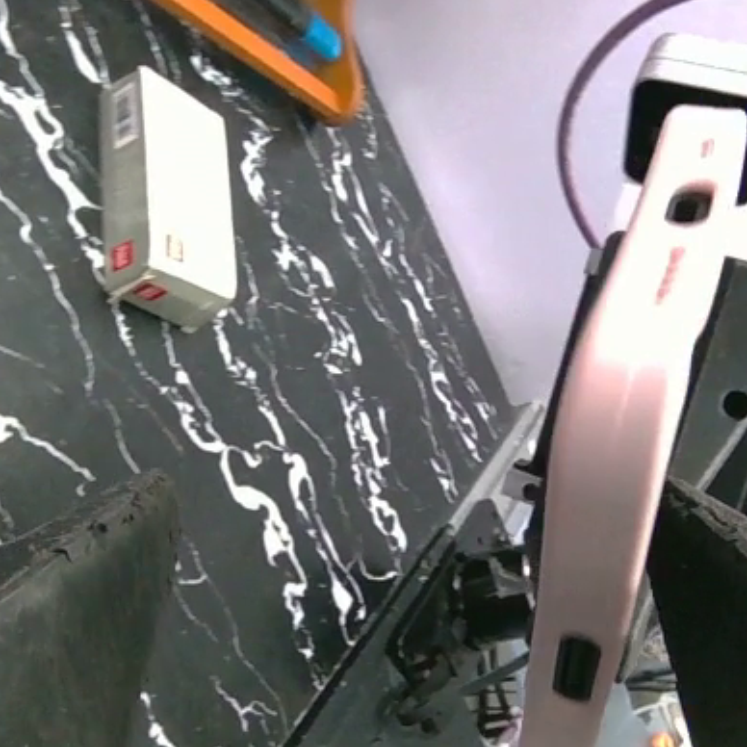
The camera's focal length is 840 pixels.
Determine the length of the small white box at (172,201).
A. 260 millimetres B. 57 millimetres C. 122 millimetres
C
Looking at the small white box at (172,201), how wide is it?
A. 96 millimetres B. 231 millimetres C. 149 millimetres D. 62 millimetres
D
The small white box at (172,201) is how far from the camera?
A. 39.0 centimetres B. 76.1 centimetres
A
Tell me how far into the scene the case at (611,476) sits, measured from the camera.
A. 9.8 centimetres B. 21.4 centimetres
A
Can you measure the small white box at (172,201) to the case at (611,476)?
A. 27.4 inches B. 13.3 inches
B
